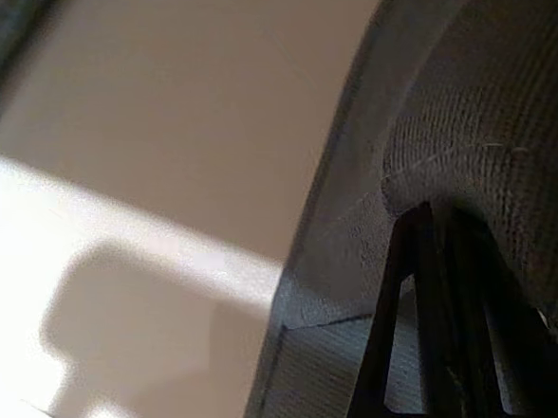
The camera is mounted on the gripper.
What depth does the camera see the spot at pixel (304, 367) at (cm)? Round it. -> Approx. 16 centimetres.
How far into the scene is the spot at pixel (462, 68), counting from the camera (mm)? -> Approx. 127 millimetres.
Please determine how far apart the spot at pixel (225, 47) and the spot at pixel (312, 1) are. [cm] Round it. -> Approx. 3 centimetres.
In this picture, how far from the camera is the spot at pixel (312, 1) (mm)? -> Approx. 198 millimetres.
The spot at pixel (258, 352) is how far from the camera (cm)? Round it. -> Approx. 17 centimetres.
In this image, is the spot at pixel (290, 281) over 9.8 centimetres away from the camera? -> Yes.
